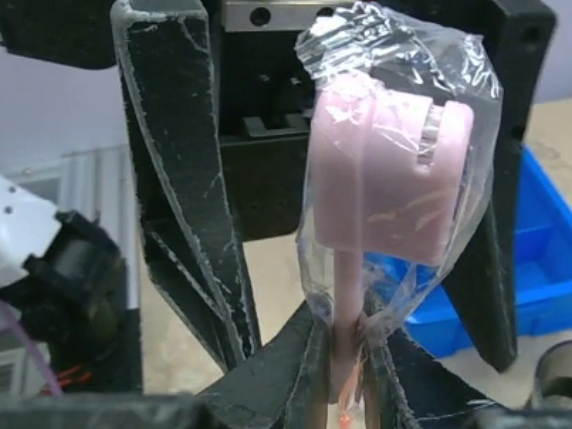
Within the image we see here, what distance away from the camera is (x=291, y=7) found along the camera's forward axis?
0.163 metres

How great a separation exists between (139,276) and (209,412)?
595 mm

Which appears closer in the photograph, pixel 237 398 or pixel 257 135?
pixel 237 398

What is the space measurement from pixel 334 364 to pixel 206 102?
7.4cm

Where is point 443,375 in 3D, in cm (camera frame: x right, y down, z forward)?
(2.5, 2.6, 8.6)

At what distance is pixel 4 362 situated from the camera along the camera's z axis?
0.550 metres

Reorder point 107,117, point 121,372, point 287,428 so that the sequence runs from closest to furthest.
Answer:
point 287,428
point 121,372
point 107,117

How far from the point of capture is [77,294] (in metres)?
0.451

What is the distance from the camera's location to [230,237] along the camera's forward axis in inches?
6.13

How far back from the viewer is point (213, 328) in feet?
0.545

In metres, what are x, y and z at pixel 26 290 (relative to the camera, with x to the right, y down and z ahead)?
(-0.195, 0.058, 0.442)

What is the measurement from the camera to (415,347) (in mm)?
100

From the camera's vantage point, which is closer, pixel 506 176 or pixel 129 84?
pixel 129 84

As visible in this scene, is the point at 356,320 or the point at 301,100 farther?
the point at 301,100

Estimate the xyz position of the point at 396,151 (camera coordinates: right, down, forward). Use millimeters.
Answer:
(17, -9, 83)

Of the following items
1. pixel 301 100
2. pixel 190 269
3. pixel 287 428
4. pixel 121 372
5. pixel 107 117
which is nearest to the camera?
pixel 287 428

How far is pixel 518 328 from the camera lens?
50.2cm

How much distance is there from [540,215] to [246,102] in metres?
0.462

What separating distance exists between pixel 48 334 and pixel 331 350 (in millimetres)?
424

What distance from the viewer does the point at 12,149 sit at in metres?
0.735

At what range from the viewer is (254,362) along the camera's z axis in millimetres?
96

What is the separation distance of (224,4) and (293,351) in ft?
0.335

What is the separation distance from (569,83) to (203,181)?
82.3 centimetres
